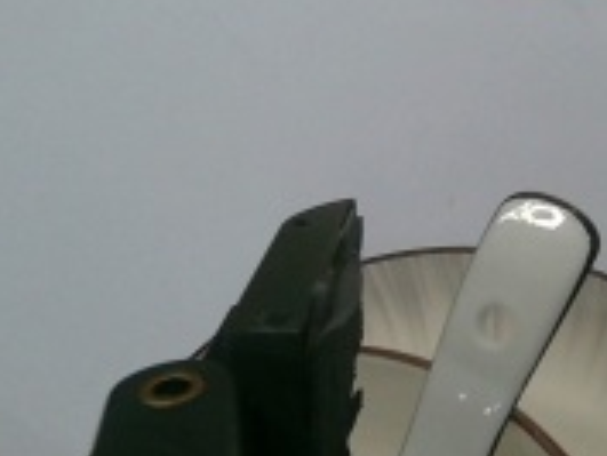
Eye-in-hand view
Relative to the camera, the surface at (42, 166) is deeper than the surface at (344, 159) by 6 cm.
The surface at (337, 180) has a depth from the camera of 25 cm.
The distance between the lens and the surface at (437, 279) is 18 cm.
